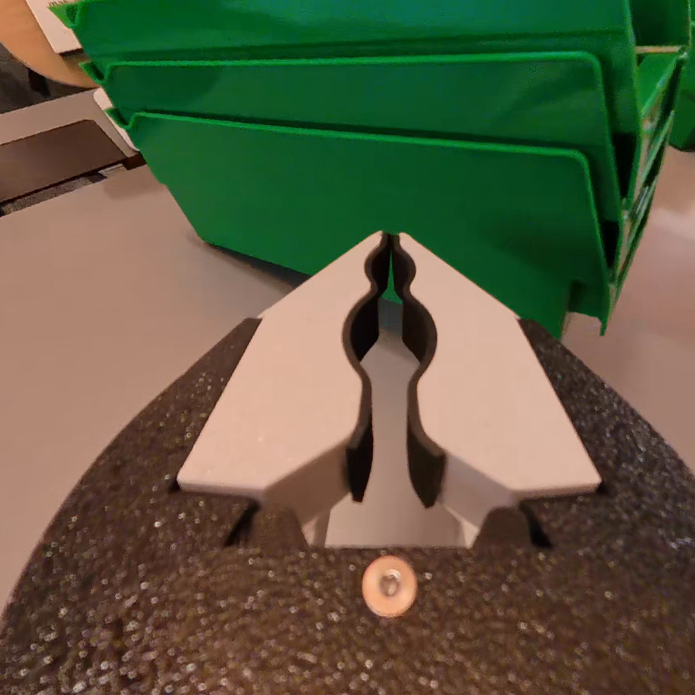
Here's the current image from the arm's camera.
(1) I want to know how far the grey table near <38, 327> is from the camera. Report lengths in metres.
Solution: Around 0.304 metres.
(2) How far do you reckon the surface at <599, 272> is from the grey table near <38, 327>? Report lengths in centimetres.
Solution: That's roughly 32.4 centimetres.
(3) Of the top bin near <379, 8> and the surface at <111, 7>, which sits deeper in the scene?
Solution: The surface at <111, 7> lies farther out.
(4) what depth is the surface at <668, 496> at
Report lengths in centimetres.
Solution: Looks like 6.2 centimetres.
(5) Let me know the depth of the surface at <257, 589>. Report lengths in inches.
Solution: Somewhere near 2.2 inches.
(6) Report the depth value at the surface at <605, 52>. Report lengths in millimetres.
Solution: About 94 millimetres.
